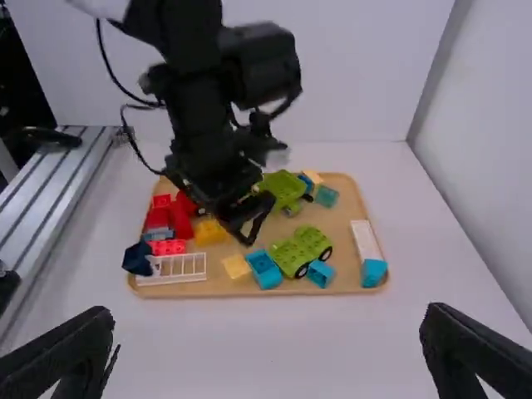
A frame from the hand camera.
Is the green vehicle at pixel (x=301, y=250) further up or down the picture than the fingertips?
up

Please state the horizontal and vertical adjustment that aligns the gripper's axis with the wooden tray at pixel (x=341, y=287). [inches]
right 4.1 inches, down 9.4 inches

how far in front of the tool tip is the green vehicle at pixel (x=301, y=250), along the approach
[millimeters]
338 millimeters

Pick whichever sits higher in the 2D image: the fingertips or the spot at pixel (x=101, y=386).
the fingertips

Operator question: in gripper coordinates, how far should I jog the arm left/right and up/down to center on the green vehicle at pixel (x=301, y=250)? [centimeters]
right 4.9 centimeters, down 20.3 centimeters

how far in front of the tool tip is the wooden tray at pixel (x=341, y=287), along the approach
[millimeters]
298 millimeters

